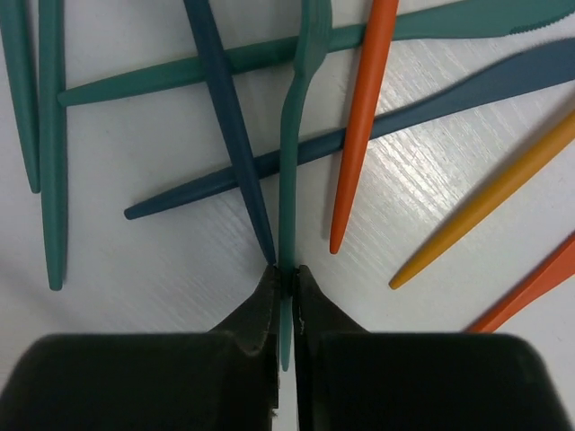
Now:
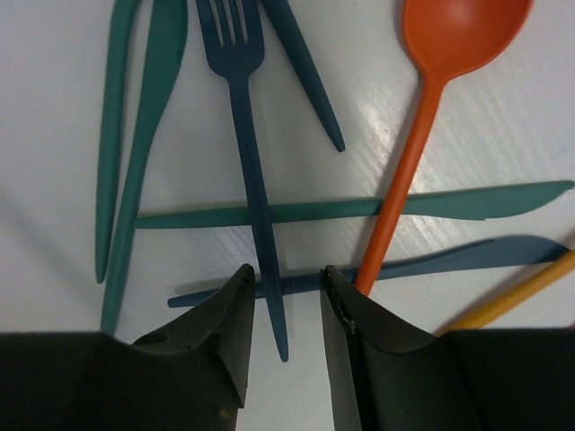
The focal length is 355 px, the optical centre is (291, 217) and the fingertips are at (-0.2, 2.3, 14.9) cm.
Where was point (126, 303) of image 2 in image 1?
[73, 218]
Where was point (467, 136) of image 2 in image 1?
out of view
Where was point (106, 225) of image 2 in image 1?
[28, 109]
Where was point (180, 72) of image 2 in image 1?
out of view
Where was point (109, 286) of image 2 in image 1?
[47, 195]
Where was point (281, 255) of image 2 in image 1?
[251, 123]
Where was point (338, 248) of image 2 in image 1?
[318, 102]
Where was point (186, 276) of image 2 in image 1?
[140, 173]
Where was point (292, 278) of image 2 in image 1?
[268, 155]
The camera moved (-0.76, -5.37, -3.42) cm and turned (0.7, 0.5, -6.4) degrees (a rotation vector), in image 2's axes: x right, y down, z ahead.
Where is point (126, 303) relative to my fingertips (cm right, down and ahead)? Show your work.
In image 1: (73, 218)
Lens distortion: small
Without the rotation = (73, 218) rotated by (-0.7, -0.5, 6.4) degrees = (70, 198)
Parallax in y = 198 - 303 = -105 px
Pixels from centre = 198 - 217 = -19 px
Depth = (focal length × move down - pixels from centre × move ahead) / parallax = (355 × (-5.37) - (-19) × (-3.42)) / (-105) = (-1906.35 - 64.98) / (-105) = -1971.33 / (-105) = 18.8 cm
Right of the camera = (x - centre x) × depth / focal length = (126 - 291) × 18.8 / 355 = -8.7 cm
Down from the camera = (y - centre y) × depth / focal length = (303 - 217) × 18.8 / 355 = 4.6 cm
Offset = (right, down, depth) - fingertips = (-8.7, 4.6, 18.8) - (-0.2, 2.3, 14.9) = (-8.5, 2.3, 3.9) cm
Between the fingers? no
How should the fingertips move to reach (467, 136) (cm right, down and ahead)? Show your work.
In image 1: out of view, so can't triangulate
Estimated depth ≈ 14.4 cm
Right of the camera = (x - centre x) × depth / focal length = (467 - 291) × 14.4 / 355 = 7.1 cm
Down from the camera = (y - centre y) × depth / focal length = (136 - 217) × 14.4 / 355 = -3.3 cm
Offset = (right, down, depth) - fingertips = (7.1, -3.3, 14.4) - (-0.2, 2.3, 14.9) = (7.3, -5.6, -0.5) cm
Between the fingers? no
